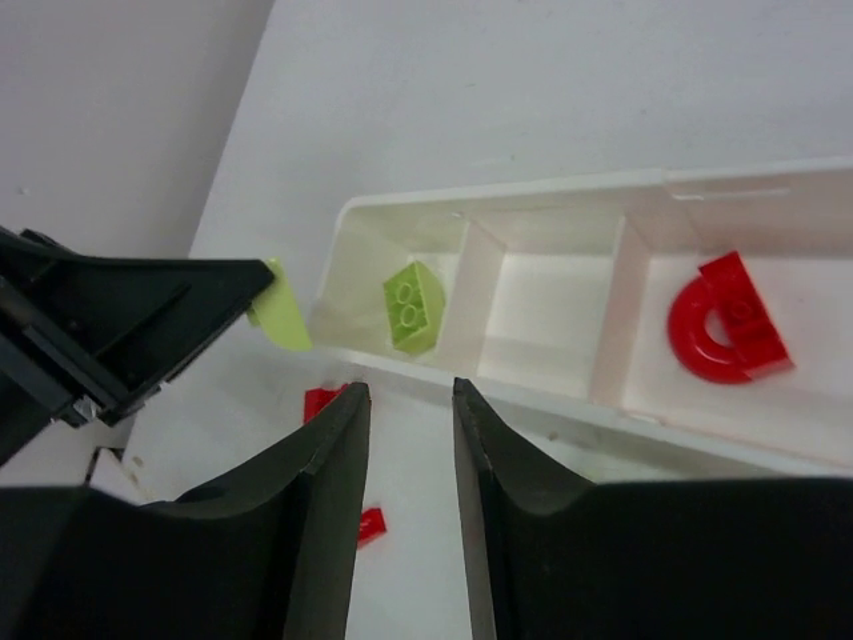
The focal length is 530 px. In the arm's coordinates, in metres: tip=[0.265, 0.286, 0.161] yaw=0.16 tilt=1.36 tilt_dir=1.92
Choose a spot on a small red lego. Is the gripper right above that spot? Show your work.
Small red lego: pixel (724, 290)
Going straight down, the gripper lands at: (615, 452)
Gap right in the image ≈ 0.064 m
Gap up in the image ≈ 0.053 m
Image right, in the arm's axes = (cos(yaw), sin(yaw)) = (cos(0.16), sin(0.16)) = (0.987, 0.159)
Image up, in the arm's axes = (-sin(yaw), cos(yaw)) = (-0.159, 0.987)
Move = gap right × image right + gap up × image up = 0.064 × (0.987, 0.159) + 0.053 × (-0.159, 0.987) = (0.055, 0.062) m
Goal = tip + move = (0.265, 0.286) + (0.055, 0.062) = (0.320, 0.348) m
Length of the move = √(0.055² + 0.062²) = 0.083 m
Lined up (within 0.02 m)? 0.083 ≥ 0.02, so no
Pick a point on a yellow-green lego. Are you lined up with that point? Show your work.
Yellow-green lego: pixel (413, 290)
Going straight down, the gripper lands at: (615, 452)
Gap right in the image ≈ -0.096 m
Gap up in the image ≈ 0.105 m
Image right, in the arm's axes = (cos(yaw), sin(yaw)) = (cos(0.16), sin(0.16)) = (0.987, 0.159)
Image up, in the arm's axes = (-sin(yaw), cos(yaw)) = (-0.159, 0.987)
Move = gap right × image right + gap up × image up = -0.096 × (0.987, 0.159) + 0.105 × (-0.159, 0.987) = (-0.111, 0.088) m
Goal = tip + move = (0.265, 0.286) + (-0.111, 0.088) = (0.154, 0.374) m
Length of the move = √((-0.111)² + 0.088²) = 0.142 m
Lined up (within 0.02 m)? 0.142 ≥ 0.02, so no
